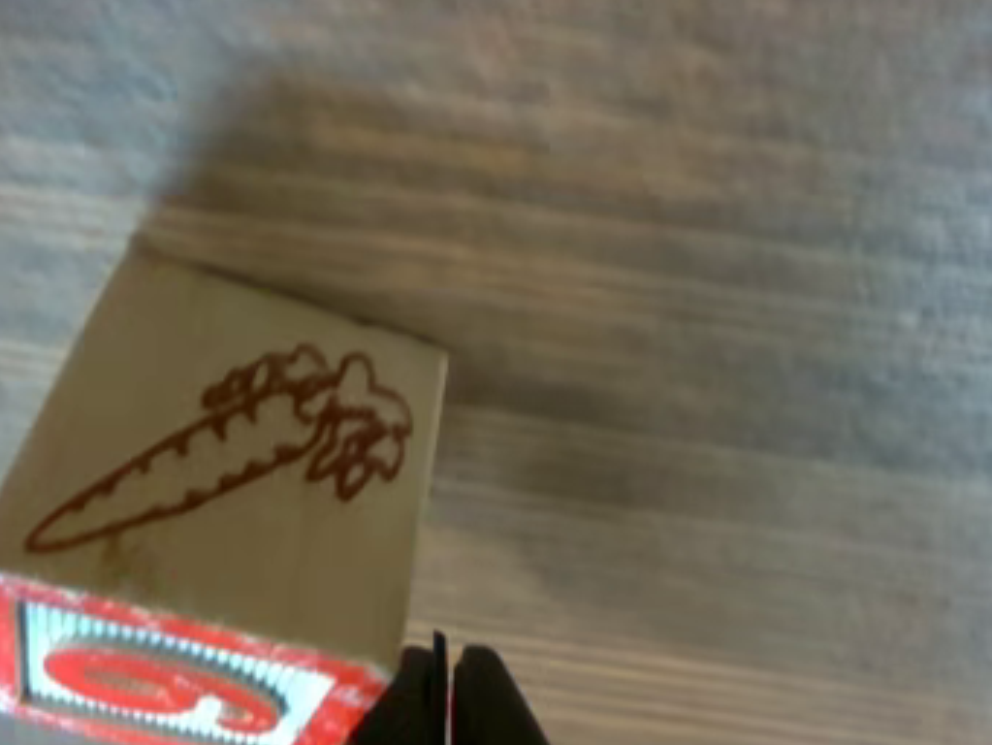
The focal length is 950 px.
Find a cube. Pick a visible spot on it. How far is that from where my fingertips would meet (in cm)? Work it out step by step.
Where the fingertips would meet: at (446, 690), depth ≈ 9.5 cm
Cube: at (187, 568), depth ≈ 6.8 cm
Forward = object depth - fingertip depth = 6.8 - 9.5 = -2.7 cm
Right of the fingertips ≈ -1.8 cm
Down from the fingertips ≈ -1.9 cm
Distance = √(forward² + right² + down²) = √((-2.7)² + (-1.8)² + (-1.9)²) = 3.8 cm
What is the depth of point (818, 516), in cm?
9.7
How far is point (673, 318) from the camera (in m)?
0.078
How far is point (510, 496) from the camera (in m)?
0.101
